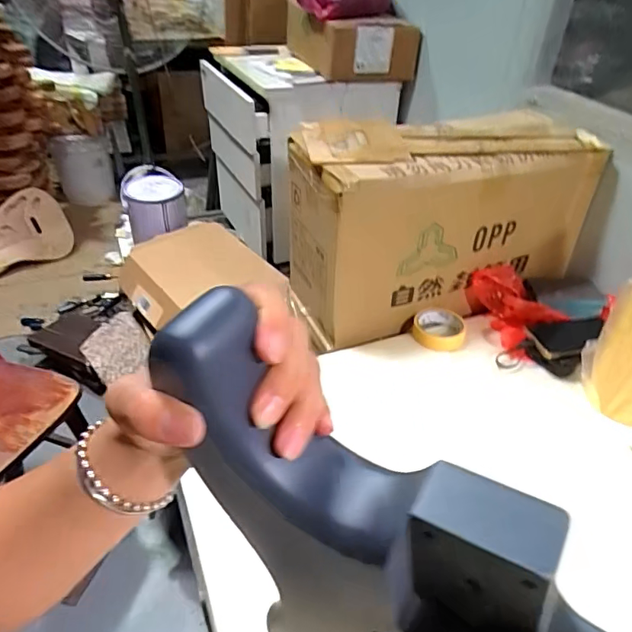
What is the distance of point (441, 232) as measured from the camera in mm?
790

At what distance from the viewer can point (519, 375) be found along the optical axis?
793 mm

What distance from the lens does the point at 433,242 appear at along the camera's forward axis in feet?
2.612

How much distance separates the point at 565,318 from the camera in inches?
33.85

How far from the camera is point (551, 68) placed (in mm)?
985

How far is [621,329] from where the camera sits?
0.679m

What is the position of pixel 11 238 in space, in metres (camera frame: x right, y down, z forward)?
(-1.378, -0.351, 2.444)

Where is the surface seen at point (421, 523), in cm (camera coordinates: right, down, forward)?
(3.9, 7.7, 18.6)

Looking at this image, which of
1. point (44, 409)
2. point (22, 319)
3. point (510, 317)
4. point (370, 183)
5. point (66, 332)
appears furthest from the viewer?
point (22, 319)

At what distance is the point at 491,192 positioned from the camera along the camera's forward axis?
2.550 feet

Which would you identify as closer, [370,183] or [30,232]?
[370,183]

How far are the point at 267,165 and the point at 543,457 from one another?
99.3 centimetres

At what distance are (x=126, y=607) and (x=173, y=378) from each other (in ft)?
4.336

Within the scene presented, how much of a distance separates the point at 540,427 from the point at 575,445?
5.2 cm

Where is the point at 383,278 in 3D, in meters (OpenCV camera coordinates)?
(0.108, -0.059, 0.818)

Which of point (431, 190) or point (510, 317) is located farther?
point (510, 317)

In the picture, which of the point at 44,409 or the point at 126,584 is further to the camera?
the point at 126,584

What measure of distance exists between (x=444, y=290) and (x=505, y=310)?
4.30 inches

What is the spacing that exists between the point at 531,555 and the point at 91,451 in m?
0.222

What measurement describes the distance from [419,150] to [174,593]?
115.5 cm

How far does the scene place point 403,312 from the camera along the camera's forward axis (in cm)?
86.6

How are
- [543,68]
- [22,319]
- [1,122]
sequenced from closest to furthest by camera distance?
[543,68]
[22,319]
[1,122]

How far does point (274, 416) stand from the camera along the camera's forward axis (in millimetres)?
210
